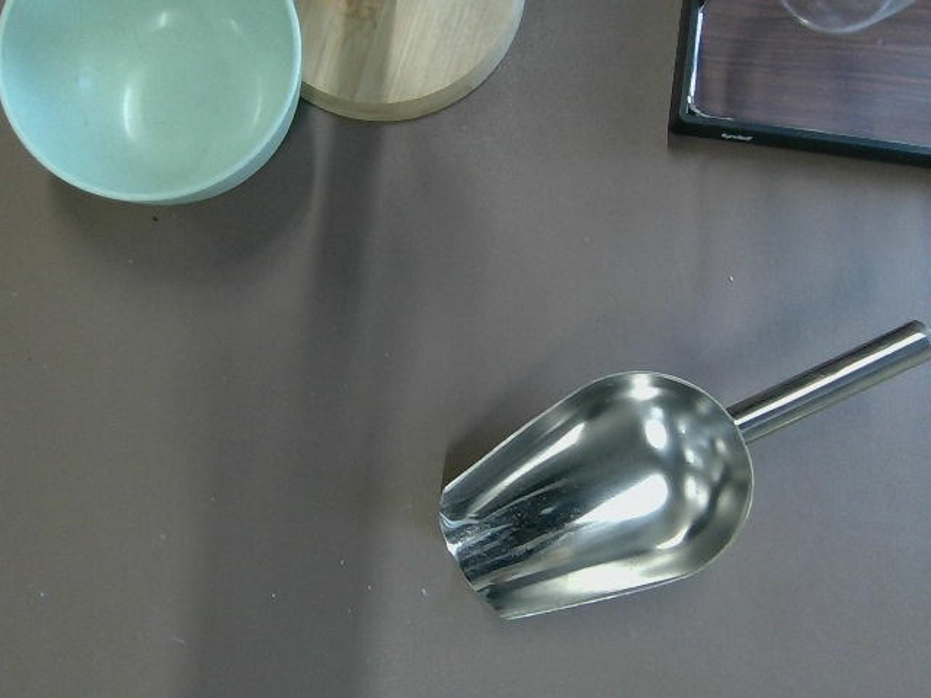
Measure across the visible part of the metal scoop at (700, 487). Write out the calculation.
Real span ≈ 8.2 cm
Endpoints: (670, 376), (718, 553)
Span in the image = sqrt((718 - 670)^2 + (553 - 376)^2) = 183 px
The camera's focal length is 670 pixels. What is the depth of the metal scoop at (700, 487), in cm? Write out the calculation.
Depth = focal length * real span / span in the image = 670 * 8.2 / 183 = 30.0 cm
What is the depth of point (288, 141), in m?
0.350
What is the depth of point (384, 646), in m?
0.334
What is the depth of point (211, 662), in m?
0.332
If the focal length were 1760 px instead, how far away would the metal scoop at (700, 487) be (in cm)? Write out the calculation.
Depth = focal length * real span / span in the image = 1760 * 8.2 / 183 = 78.9 cm
